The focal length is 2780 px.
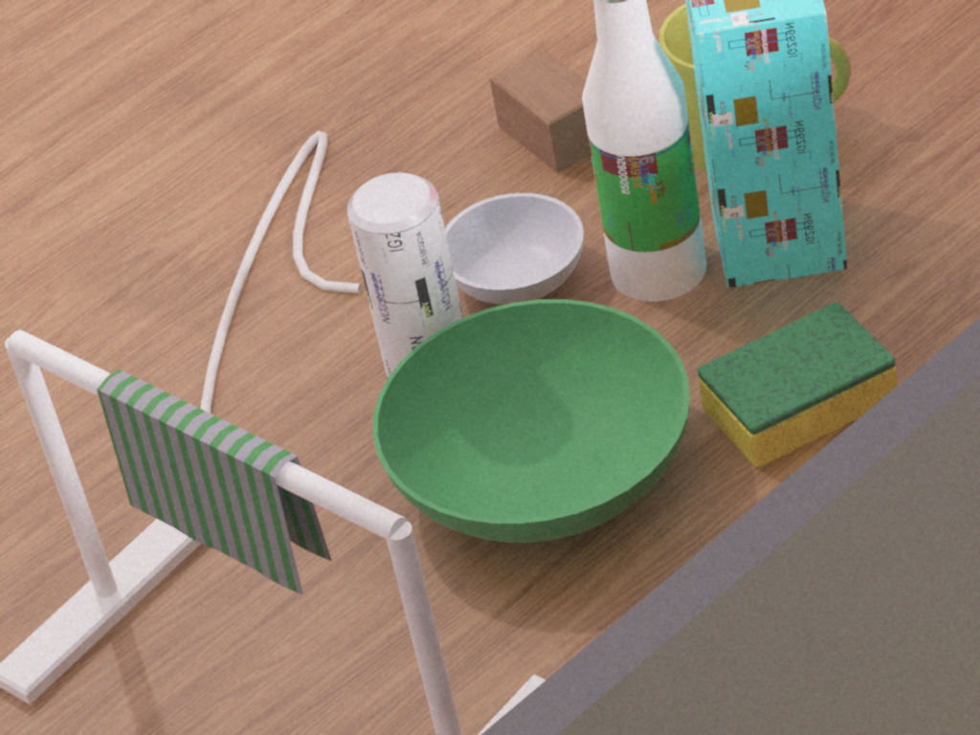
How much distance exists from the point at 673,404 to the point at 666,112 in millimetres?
171

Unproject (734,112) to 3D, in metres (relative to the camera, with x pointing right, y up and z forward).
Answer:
(0.142, 0.148, 1.613)

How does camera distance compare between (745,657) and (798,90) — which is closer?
(745,657)

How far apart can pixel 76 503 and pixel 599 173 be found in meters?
0.372

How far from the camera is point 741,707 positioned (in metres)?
1.012

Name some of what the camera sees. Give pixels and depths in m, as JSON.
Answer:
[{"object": "can", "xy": [403, 261], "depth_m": 1.602}, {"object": "block", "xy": [544, 109], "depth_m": 1.793}]

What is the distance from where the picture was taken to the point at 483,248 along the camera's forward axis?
5.753 ft

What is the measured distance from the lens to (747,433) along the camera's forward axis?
1.575 meters

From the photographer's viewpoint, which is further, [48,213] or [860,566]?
[48,213]

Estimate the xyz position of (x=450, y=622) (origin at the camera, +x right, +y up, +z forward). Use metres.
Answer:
(-0.022, -0.141, 1.538)

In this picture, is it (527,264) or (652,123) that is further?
(527,264)

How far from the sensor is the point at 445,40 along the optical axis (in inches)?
76.22

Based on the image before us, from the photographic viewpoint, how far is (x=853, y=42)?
1.865m

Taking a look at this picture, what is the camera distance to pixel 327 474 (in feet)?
5.375

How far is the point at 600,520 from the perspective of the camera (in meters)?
1.528

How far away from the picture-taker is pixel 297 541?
4.625 feet

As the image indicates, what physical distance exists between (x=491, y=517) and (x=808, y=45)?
324 mm

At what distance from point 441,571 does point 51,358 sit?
270 mm
